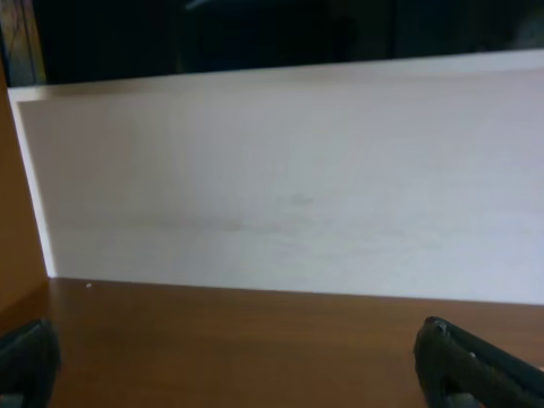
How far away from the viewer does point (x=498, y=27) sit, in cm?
Looks like 61cm.
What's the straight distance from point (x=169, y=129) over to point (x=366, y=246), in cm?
About 39cm, straight-line.
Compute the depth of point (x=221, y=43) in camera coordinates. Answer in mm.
Estimated at 671mm.
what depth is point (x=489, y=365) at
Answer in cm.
Maybe 7cm.
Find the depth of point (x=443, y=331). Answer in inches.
3in, roughly.
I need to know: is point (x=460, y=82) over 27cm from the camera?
yep
